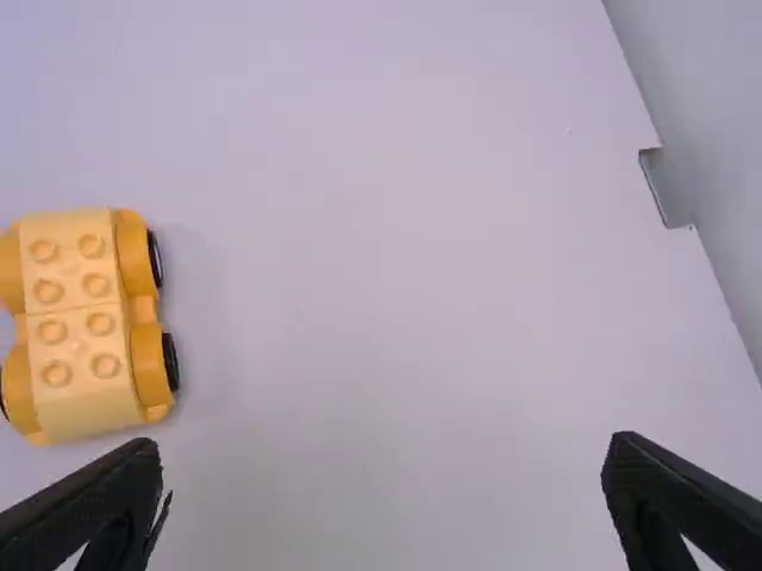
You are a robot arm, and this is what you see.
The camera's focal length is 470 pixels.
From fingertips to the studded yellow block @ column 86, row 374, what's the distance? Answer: 13.4 centimetres.
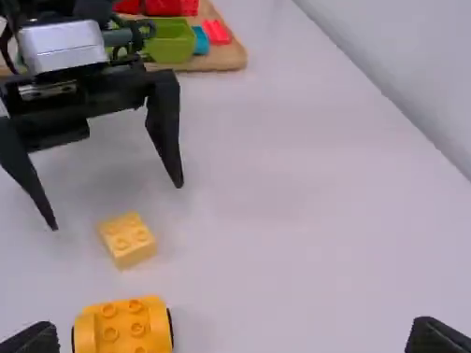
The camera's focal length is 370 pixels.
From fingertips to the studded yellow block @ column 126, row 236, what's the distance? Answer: 20.1 centimetres.
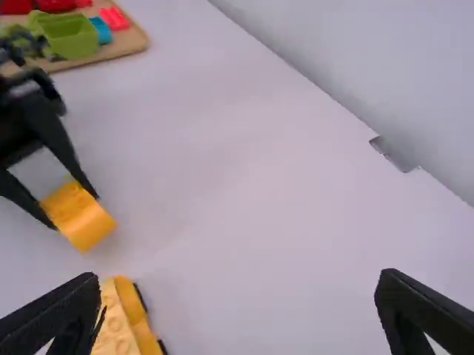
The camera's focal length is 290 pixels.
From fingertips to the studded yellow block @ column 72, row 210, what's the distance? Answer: 17.5 centimetres.
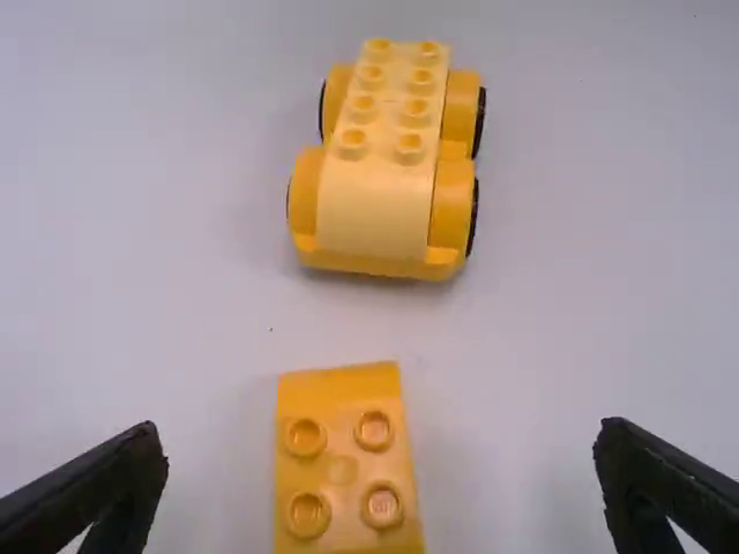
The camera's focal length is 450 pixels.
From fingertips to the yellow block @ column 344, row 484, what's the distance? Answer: 1.5 centimetres.
